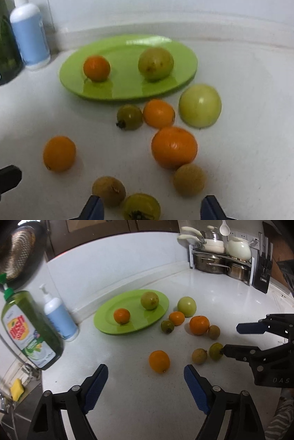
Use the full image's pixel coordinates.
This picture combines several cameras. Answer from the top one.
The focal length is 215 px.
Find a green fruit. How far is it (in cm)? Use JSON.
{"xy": [141, 210], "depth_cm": 15.2}
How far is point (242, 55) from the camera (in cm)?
38.7
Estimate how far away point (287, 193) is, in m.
0.182
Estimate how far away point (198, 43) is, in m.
0.418
